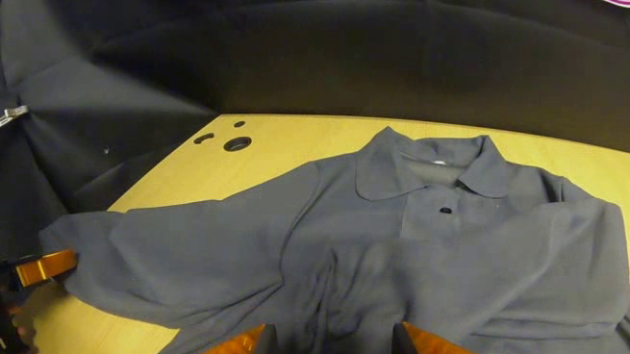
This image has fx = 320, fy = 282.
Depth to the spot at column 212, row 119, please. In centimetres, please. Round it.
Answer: 67 cm
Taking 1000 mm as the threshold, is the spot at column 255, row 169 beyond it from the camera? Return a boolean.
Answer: False
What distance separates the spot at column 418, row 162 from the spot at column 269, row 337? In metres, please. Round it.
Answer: 0.36 m
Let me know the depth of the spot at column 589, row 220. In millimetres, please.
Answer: 228 mm
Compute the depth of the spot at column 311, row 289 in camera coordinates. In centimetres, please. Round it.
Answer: 26 cm
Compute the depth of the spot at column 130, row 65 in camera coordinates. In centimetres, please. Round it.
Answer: 54 cm
